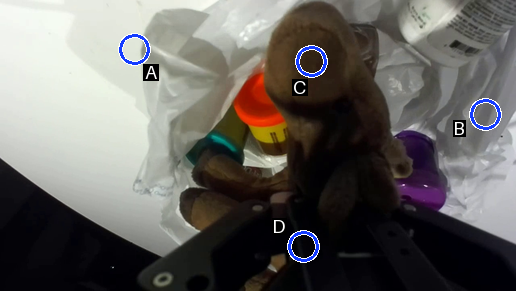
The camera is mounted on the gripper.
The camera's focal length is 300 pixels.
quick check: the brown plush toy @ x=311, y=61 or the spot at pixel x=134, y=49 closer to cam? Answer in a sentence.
Between the brown plush toy @ x=311, y=61 and the spot at pixel x=134, y=49, the one more in the foreground is the brown plush toy @ x=311, y=61.
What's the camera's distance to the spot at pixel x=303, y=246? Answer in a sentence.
The spot at pixel x=303, y=246 sits 9.1 cm from the camera.
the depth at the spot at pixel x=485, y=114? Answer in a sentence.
The depth of the spot at pixel x=485, y=114 is 20.8 cm.
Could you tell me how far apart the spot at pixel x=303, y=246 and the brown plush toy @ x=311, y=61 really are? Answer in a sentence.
The estimated distance from the brown plush toy @ x=311, y=61 to the spot at pixel x=303, y=246 is 6.2 cm.
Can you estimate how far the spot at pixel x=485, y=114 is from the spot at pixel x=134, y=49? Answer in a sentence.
Measured point to point, the spot at pixel x=134, y=49 and the spot at pixel x=485, y=114 are 27.5 cm apart.
